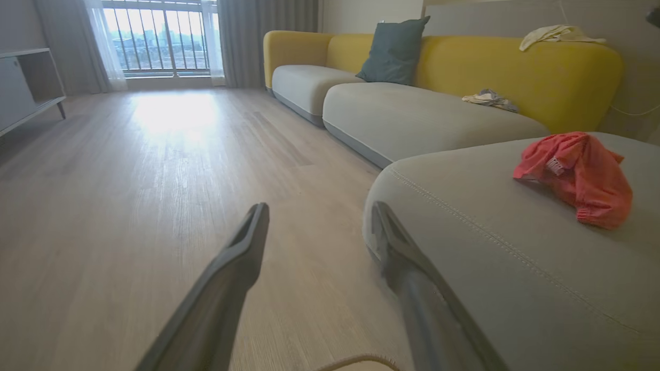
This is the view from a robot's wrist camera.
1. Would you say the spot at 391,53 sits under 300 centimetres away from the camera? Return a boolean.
true
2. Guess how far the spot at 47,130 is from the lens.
Depth: 161 centimetres.
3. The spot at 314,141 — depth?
About 171 centimetres from the camera.
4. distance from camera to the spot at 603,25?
109 centimetres or so.
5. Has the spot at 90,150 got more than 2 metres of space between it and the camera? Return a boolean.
false
